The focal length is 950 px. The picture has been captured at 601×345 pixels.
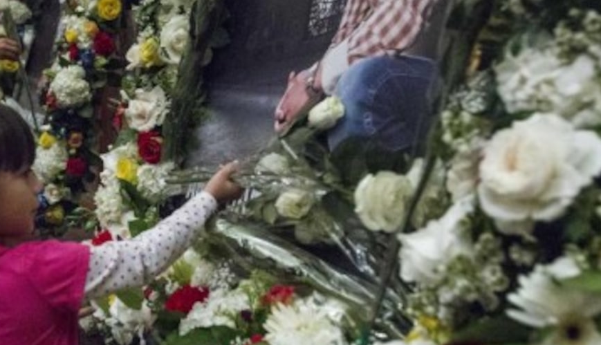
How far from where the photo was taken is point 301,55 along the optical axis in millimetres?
1811

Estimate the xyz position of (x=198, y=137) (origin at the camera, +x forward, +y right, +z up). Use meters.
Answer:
(2.14, -0.23, 0.08)

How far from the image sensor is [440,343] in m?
1.06

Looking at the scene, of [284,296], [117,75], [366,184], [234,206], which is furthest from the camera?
[117,75]

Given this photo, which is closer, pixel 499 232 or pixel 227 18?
pixel 499 232

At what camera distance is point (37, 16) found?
4.23 metres

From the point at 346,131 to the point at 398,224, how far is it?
12.4 inches

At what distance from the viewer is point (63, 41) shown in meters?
3.52

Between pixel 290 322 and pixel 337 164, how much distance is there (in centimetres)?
26

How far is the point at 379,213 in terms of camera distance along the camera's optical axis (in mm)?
1255

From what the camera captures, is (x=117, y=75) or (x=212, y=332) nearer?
(x=212, y=332)

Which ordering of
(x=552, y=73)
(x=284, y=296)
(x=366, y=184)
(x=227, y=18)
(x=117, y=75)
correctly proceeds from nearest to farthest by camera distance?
(x=552, y=73) < (x=366, y=184) < (x=284, y=296) < (x=227, y=18) < (x=117, y=75)

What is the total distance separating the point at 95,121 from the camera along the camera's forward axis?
3.54 metres

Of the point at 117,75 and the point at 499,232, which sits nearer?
the point at 499,232

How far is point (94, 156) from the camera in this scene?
140 inches

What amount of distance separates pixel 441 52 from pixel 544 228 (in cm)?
26

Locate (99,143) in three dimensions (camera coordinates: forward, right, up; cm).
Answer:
(357, -75, 11)

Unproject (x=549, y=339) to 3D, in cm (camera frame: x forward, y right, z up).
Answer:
(96, 25, -17)

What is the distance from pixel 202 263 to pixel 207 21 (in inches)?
23.7

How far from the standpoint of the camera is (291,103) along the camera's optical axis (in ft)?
5.82

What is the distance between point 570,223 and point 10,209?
1.05 m

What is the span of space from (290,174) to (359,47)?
246mm

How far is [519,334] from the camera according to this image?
1005 millimetres
